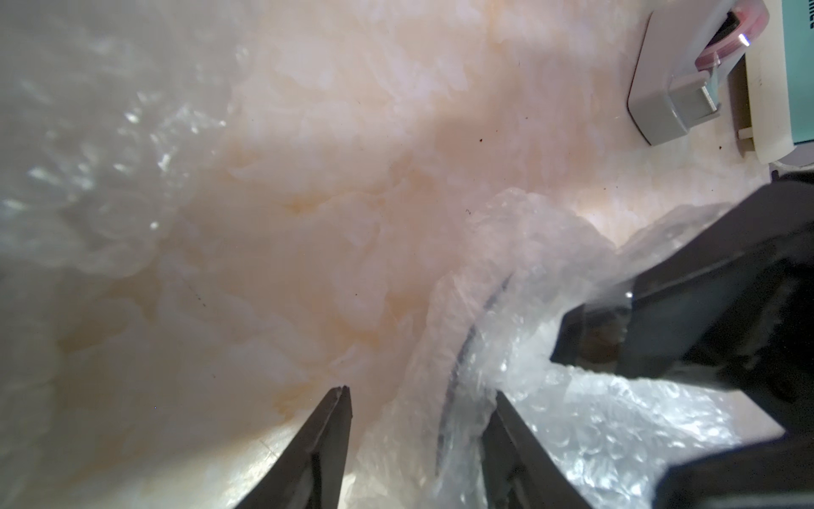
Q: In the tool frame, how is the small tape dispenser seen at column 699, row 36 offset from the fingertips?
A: right 8.3 in, up 4.9 in and forward 7.4 in
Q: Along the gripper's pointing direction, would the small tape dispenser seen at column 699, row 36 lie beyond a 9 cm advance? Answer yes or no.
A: yes
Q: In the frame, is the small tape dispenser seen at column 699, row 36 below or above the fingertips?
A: above
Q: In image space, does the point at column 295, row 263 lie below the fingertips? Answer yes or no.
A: no
